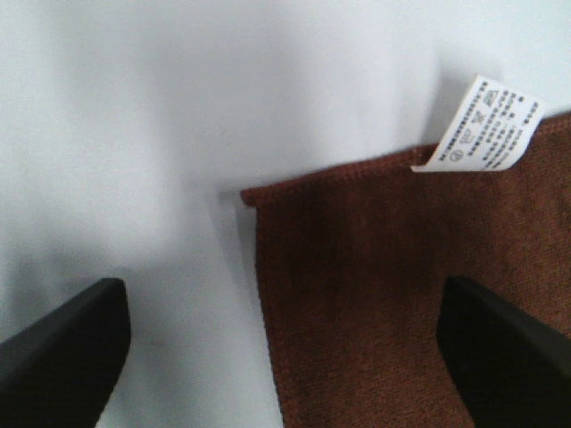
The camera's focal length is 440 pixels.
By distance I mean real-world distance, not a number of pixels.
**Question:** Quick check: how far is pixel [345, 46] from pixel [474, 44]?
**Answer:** 0.041 metres.

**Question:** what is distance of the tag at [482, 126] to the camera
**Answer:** 0.126 metres.

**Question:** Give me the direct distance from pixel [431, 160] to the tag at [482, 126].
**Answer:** 0.017 metres.

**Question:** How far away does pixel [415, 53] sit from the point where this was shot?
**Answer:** 0.135 metres.

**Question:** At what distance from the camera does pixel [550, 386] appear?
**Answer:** 0.077 metres.

